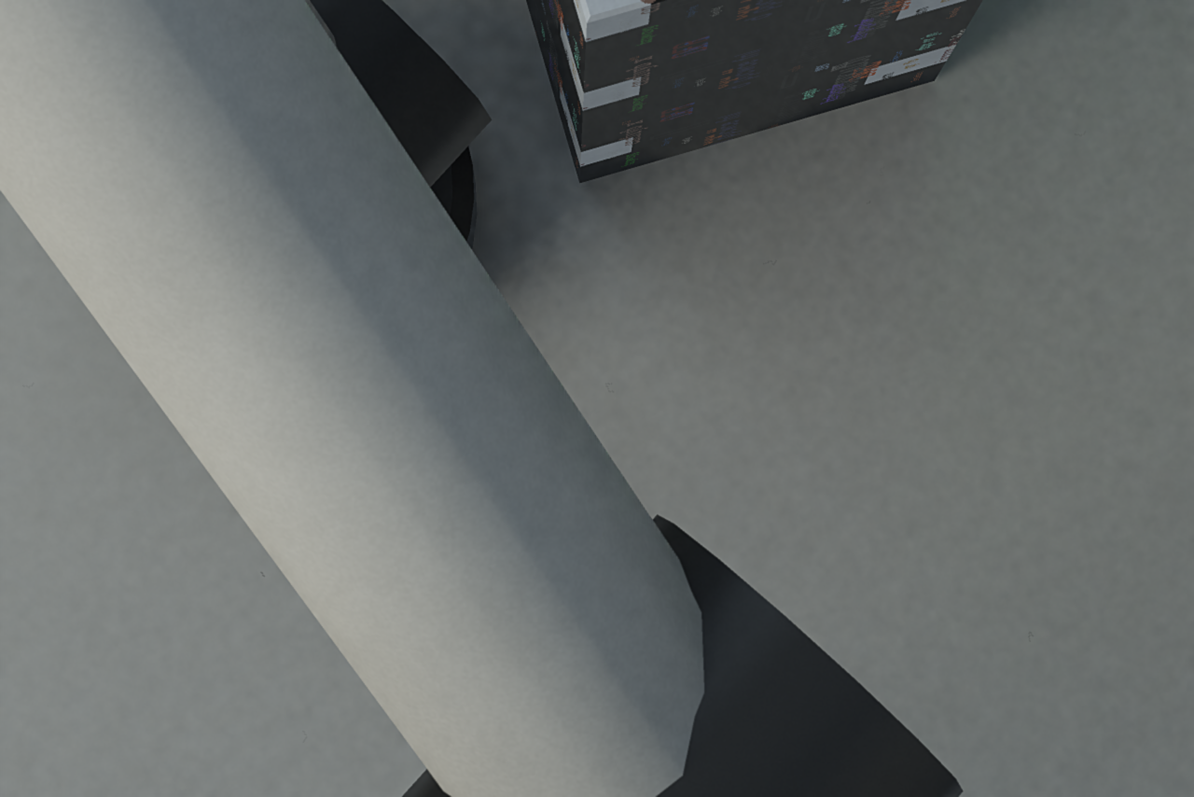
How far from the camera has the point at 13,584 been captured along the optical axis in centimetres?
81.8

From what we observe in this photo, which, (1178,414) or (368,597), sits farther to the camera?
(1178,414)

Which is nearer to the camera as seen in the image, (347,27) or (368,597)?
(368,597)

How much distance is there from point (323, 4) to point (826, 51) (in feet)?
0.32

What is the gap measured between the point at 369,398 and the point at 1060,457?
0.34 metres

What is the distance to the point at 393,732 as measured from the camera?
0.82m

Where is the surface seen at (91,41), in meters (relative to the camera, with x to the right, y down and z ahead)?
(-0.058, -0.041, 0.477)

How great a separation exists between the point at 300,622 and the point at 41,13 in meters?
0.35

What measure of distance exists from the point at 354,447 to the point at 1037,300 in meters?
0.34

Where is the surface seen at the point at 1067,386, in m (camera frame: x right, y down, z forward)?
(0.093, -0.002, 0.823)

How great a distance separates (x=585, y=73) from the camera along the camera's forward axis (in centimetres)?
68.2

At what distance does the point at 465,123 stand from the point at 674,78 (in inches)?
1.45

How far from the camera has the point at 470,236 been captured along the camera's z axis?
0.80 meters

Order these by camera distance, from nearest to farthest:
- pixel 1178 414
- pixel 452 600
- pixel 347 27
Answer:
pixel 452 600 → pixel 347 27 → pixel 1178 414

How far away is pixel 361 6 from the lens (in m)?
0.70

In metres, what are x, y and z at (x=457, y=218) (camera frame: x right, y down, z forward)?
(-0.026, -0.034, 0.790)

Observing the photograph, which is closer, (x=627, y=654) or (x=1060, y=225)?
(x=627, y=654)

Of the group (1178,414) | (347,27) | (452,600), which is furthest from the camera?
(1178,414)

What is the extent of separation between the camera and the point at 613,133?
0.77 metres

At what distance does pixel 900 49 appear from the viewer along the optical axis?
30.15 inches

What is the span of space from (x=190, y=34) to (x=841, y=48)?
274 mm

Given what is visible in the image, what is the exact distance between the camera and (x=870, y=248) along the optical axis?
825mm

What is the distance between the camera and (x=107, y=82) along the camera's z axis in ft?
1.57
